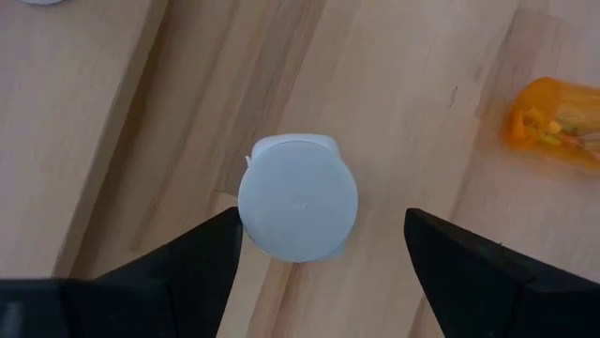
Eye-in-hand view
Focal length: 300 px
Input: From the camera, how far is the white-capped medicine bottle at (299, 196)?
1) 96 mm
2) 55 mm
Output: 1)
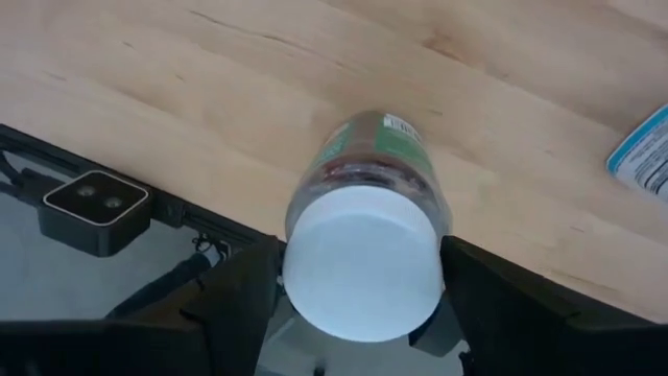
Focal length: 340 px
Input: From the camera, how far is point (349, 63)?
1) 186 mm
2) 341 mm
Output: 1)
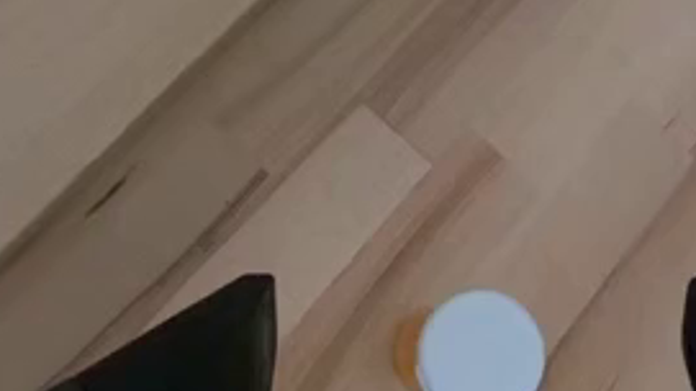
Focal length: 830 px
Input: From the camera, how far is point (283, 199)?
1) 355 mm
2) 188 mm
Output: 1)
